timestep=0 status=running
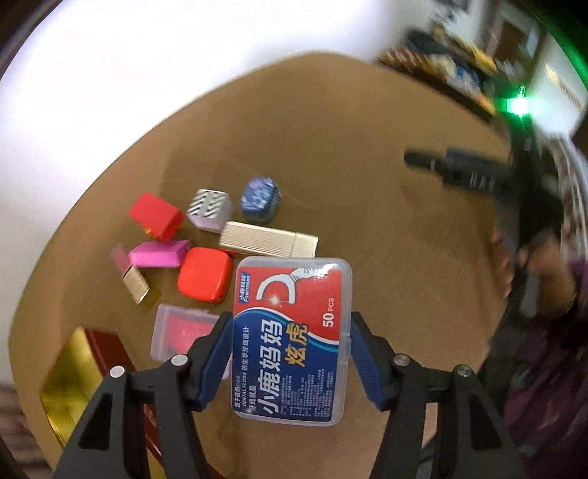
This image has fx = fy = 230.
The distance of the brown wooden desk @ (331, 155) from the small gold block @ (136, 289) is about 256 mm.
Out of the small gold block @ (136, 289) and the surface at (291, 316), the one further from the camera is the small gold block @ (136, 289).
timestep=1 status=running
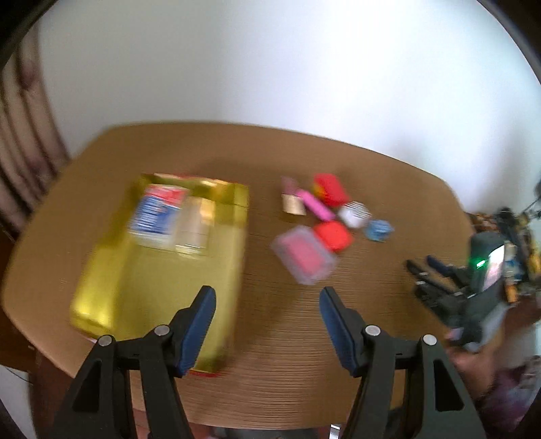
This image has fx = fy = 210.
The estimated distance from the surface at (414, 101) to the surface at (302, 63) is 279 mm.
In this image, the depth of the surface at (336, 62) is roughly 318 mm.
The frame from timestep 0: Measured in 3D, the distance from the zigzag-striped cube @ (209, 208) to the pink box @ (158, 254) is 66 mm.
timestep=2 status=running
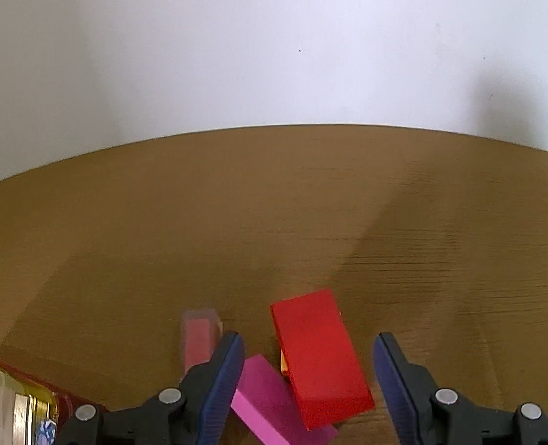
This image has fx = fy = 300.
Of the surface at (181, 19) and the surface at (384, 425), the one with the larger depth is the surface at (181, 19).
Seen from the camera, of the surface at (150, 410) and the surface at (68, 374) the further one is the surface at (68, 374).
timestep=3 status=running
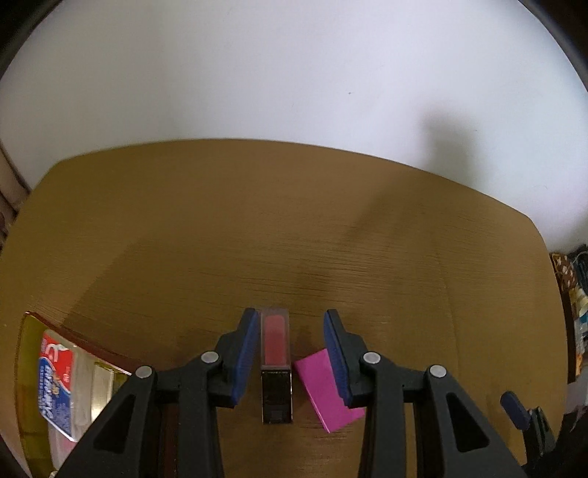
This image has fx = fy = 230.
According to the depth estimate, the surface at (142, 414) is 43 mm from the camera.
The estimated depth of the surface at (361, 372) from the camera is 72 mm.
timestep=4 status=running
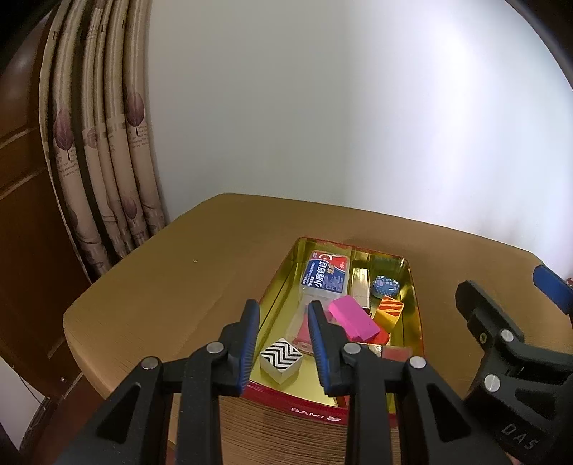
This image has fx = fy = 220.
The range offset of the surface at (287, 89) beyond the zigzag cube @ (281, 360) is 280 mm.
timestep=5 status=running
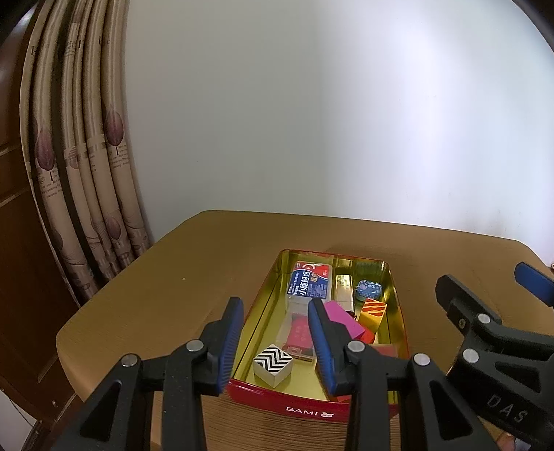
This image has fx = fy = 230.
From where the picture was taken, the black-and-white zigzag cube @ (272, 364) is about 184 mm away.
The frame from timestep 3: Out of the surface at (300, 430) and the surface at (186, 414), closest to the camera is the surface at (186, 414).
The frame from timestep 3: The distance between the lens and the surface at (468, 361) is 131 mm.
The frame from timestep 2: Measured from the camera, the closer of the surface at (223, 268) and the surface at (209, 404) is the surface at (209, 404).
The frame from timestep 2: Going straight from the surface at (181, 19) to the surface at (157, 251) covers 269 mm.
